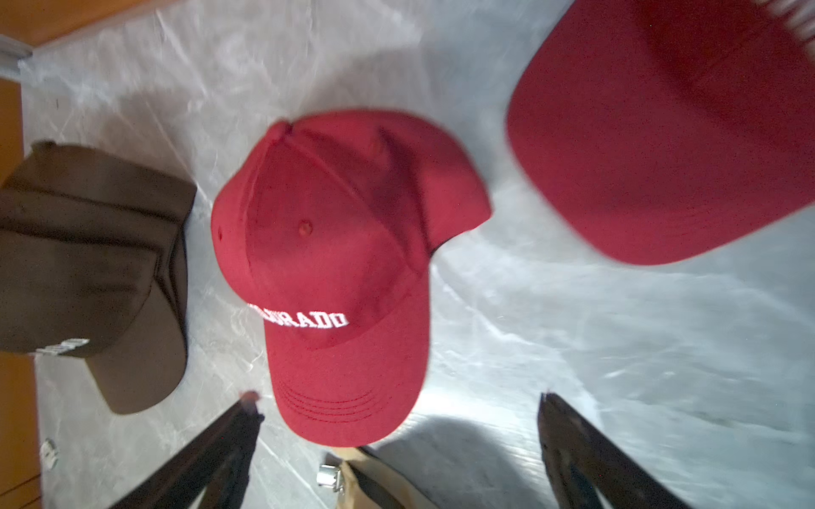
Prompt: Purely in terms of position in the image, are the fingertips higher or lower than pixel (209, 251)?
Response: In the image, the fingertips appear lower than pixel (209, 251).

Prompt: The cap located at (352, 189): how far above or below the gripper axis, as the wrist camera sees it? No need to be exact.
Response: 0.05 meters up.

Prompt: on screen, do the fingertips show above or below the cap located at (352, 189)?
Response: In the image, the fingertips are below the cap located at (352, 189).

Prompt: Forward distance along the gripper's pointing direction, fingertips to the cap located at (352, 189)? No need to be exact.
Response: The cap located at (352, 189) is 0.09 meters ahead.

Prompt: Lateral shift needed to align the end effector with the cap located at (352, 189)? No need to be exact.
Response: Looks like 0.03 meters to the left.

